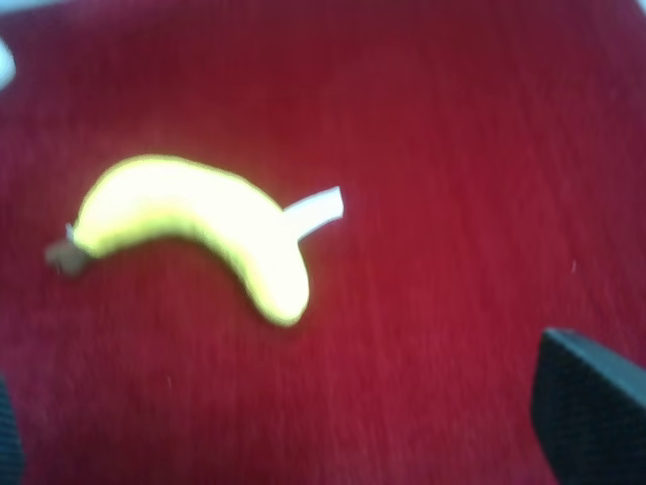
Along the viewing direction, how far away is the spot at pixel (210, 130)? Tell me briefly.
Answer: Close to 46.8 cm.
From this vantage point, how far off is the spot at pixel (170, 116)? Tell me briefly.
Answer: 47.9 cm.
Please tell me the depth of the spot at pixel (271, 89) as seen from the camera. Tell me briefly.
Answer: Maybe 48.2 cm.
